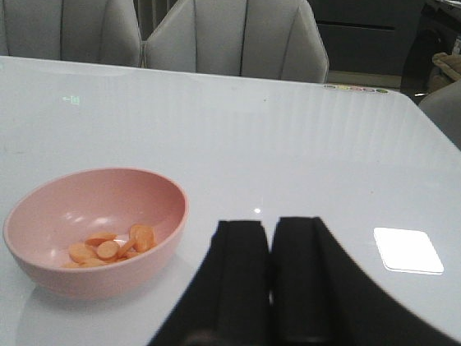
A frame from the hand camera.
left or right the bowl near (86, 202): left
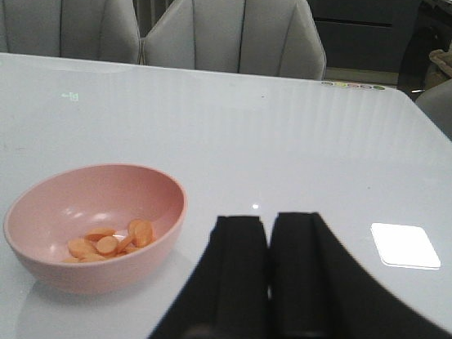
left or right the bowl near (77, 201): left
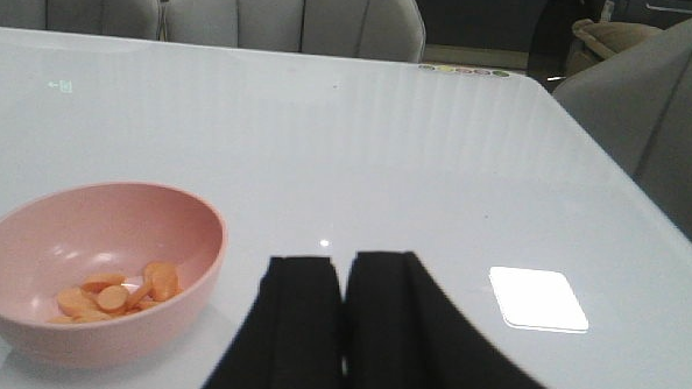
left or right the bowl near (75, 233): left
